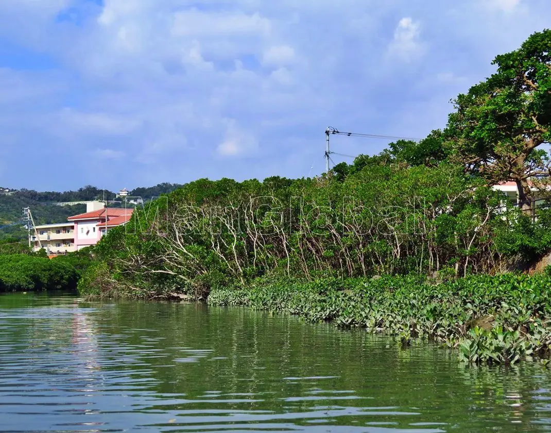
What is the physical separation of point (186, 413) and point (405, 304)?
1256cm

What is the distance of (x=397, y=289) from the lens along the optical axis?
79.9 ft

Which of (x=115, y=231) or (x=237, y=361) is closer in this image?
(x=237, y=361)

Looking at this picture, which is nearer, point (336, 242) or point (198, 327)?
point (198, 327)

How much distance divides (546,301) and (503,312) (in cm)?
96

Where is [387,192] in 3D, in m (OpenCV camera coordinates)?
(5.48, -1.20, 34.22)

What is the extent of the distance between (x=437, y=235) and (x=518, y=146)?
569 cm

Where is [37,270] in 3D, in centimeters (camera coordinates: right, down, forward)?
(-2379, 543, 6981)

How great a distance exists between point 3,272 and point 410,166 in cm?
4315

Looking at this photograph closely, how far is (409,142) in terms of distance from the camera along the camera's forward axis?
48719 millimetres

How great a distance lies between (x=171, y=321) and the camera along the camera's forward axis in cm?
2636

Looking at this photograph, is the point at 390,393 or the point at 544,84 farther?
the point at 544,84

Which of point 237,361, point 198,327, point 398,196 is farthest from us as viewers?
point 398,196

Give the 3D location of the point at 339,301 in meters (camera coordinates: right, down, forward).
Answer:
(2.33, 3.08, 25.38)

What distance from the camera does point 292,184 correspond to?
42.1 metres

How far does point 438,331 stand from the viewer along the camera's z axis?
18.0 meters

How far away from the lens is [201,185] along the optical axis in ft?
137

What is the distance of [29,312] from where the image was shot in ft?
110

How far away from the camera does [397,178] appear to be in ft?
117

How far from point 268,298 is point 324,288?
464 cm

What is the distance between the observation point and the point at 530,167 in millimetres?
34688

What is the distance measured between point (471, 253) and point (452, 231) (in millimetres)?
1439

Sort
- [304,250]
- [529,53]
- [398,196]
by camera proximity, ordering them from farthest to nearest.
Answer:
[304,250] → [398,196] → [529,53]
